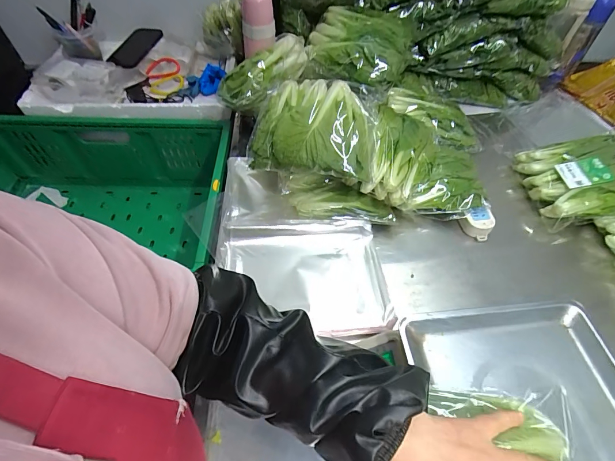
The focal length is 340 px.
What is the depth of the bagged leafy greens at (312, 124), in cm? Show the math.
Edge pixels: (248, 144), (375, 143)
True size: about 21.3 cm
Size in pixels = sqrt((375 - 248)^2 + (144 - 143)^2) = 127 px
Depth = focal length * true size / size in pixels = 340 * 21.3 / 127 = 57.0 cm
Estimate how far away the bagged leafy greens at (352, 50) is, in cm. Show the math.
Edge pixels: (306, 45), (412, 45)
True size: about 20.6 cm
Size in pixels = 412 - 306 = 106 px
Depth = focal length * true size / size in pixels = 340 * 20.6 / 106 = 66.1 cm
